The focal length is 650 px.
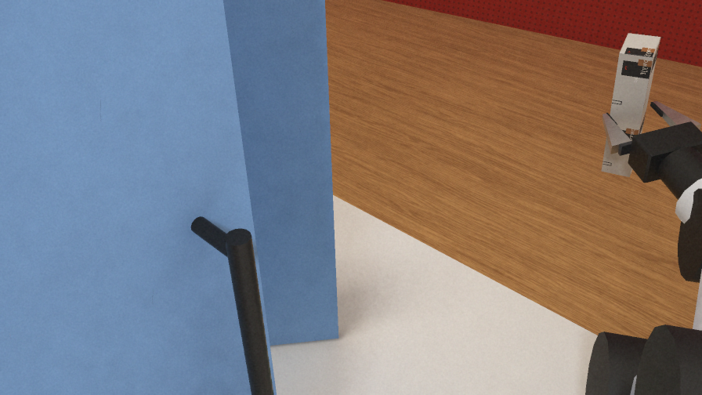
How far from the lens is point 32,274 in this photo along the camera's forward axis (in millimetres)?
236

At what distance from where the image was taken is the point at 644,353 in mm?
411

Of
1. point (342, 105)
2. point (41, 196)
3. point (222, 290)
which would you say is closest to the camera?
point (41, 196)

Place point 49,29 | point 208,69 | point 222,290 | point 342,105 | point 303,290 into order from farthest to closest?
point 342,105, point 303,290, point 222,290, point 208,69, point 49,29

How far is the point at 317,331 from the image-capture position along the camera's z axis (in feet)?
2.433

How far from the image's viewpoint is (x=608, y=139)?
817mm

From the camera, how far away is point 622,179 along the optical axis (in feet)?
6.734

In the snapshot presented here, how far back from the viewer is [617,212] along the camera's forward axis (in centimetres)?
191.5

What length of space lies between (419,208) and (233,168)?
1678 mm

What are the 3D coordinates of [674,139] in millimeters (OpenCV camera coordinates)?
(381, -69, 765)

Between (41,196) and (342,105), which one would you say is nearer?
(41,196)

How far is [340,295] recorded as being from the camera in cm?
81.2

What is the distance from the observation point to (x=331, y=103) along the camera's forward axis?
2.483 meters

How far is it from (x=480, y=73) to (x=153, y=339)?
2525 millimetres

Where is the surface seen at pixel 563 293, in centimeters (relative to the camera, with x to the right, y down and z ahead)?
(54.3, 24.5, 165.3)

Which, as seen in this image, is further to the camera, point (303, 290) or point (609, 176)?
point (609, 176)

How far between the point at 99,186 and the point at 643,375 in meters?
0.342

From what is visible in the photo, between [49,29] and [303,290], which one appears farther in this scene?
[303,290]

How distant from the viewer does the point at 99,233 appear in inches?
9.85

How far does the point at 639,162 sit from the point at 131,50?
0.696 m

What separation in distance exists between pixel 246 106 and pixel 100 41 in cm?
34.4

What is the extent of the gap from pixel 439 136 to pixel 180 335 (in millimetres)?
2026

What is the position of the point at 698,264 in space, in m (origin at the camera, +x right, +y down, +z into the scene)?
(0.349, 0.067, 0.651)
